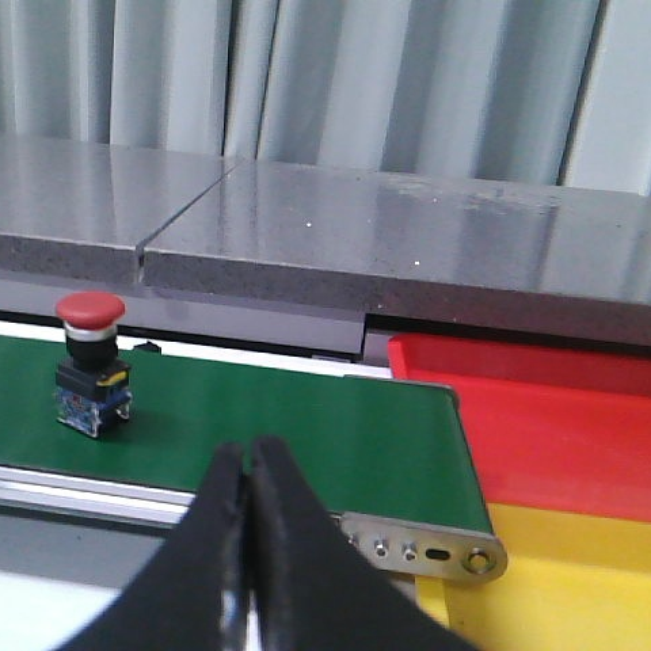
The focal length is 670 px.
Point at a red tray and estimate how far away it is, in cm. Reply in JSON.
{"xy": [574, 430], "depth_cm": 55.2}
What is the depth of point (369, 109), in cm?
117.4
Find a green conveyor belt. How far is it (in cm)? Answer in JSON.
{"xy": [377, 446], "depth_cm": 39.1}
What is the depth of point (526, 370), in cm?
62.2
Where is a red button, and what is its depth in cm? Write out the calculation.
Position in the image: (88, 311)
Edge pixels: (57, 311), (125, 311)
Size in pixels = 125 - 57 = 68 px
True size ≈ 3.7 cm
Depth = focal length · true size / size in pixels = 670 · 3.7 / 68 = 36.5 cm
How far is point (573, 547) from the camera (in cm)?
40.7
